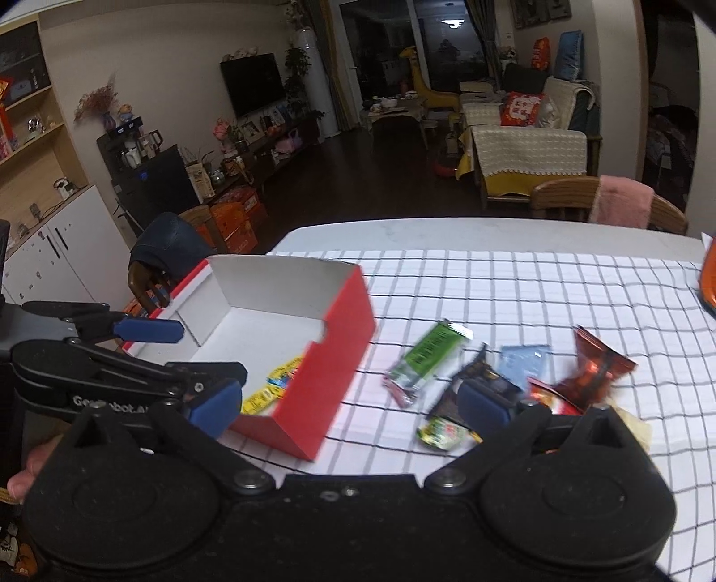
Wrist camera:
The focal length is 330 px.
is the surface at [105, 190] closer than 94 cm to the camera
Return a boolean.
false
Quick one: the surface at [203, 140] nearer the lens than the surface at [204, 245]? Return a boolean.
false
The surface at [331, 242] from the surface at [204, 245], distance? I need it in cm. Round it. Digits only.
54
